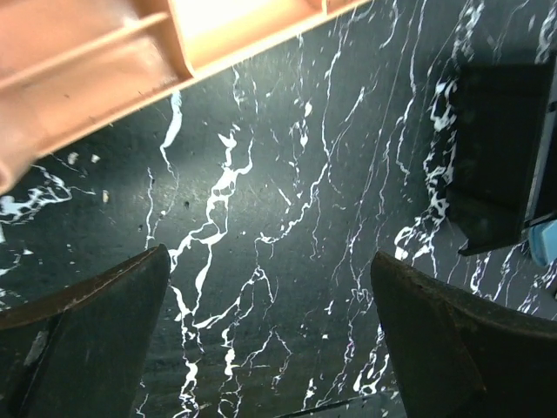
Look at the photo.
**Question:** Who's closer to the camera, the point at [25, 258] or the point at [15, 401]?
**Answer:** The point at [15, 401]

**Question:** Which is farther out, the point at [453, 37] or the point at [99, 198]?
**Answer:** The point at [453, 37]

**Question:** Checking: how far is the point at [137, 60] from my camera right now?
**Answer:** 18.2 centimetres

